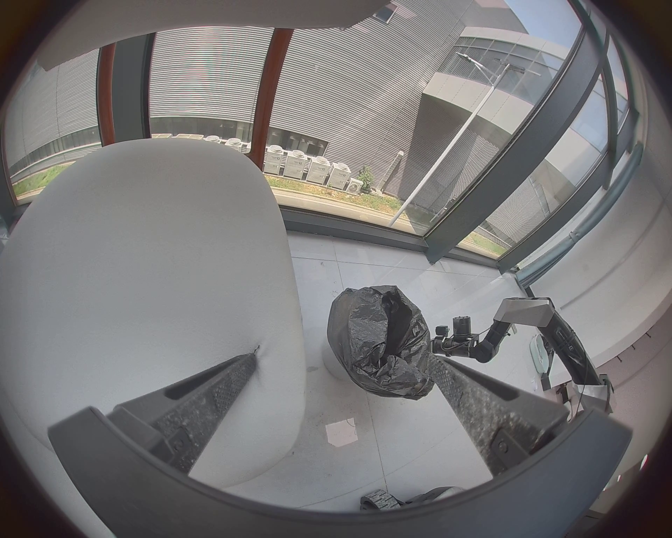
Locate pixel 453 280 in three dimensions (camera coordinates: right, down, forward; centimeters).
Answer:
(74.3, 7.0, 102.3)

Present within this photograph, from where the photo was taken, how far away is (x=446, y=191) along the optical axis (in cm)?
74.3

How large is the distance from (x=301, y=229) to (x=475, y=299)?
1178 mm

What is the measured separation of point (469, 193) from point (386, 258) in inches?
21.36

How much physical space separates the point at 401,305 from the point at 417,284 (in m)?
0.500

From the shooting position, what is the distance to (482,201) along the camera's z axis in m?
0.692

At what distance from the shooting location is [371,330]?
338mm

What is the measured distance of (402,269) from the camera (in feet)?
2.848

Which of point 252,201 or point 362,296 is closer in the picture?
point 252,201

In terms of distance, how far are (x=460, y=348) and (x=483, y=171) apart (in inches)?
31.19

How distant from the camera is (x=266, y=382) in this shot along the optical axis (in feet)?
0.298

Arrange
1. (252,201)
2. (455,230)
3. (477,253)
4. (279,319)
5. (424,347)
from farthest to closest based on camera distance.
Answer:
(477,253) > (455,230) > (424,347) > (252,201) > (279,319)

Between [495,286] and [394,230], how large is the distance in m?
1.277

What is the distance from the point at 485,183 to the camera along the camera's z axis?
0.653 meters

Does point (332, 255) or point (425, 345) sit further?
point (332, 255)

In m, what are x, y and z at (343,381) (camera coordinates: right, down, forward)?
(0.022, 0.327, 0.480)

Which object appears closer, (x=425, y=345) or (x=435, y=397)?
(x=425, y=345)

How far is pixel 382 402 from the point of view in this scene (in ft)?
1.574

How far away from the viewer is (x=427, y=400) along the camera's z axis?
0.530 metres

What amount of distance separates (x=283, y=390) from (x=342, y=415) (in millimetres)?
471

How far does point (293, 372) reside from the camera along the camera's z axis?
102mm

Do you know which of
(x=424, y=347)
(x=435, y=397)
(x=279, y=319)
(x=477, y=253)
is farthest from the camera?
(x=477, y=253)

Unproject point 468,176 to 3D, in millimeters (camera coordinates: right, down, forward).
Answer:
(619, -435, 673)
